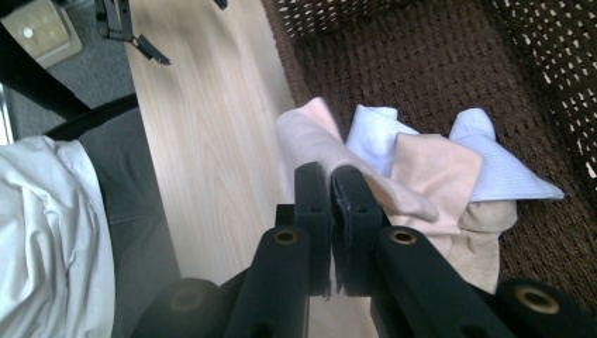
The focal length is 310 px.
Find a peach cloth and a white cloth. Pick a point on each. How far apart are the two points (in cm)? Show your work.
Peach cloth: pixel (424, 175), depth ≈ 28.5 cm
White cloth: pixel (494, 165), depth ≈ 28.9 cm
Gap across the image ≈ 7.0 cm
Depth gap = 28.9 - 28.5 = 0.4 cm
Distance = sqrt(gap across the image^2 + depth gap^2) = sqrt(7.0^2 + 0.4^2) = 7.0 cm
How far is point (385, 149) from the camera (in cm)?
31.6
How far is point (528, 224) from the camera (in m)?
0.31
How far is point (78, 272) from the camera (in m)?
0.38
